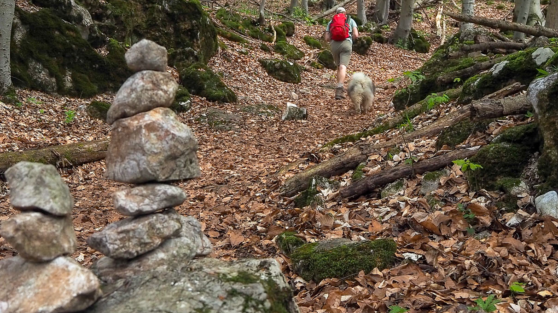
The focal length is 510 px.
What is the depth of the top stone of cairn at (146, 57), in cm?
326.0
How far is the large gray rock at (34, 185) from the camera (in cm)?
250.8
